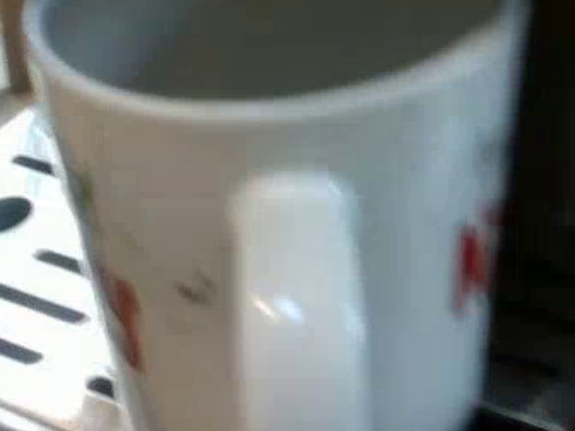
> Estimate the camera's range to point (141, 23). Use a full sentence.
The camera's distance to point (141, 23) comes out to 21 cm.
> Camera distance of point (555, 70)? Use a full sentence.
The photo places point (555, 70) at a depth of 24 cm.
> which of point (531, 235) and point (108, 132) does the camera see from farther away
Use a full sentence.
Of the two, point (531, 235) and point (108, 132), the farther is point (531, 235).
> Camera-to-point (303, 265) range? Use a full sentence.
In this image, the depth of point (303, 265) is roughly 15 cm.
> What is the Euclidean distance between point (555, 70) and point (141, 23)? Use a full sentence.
The distance from point (555, 70) to point (141, 23) is 10 cm.
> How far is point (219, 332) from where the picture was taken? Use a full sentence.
The scene depth at point (219, 332) is 18 cm.
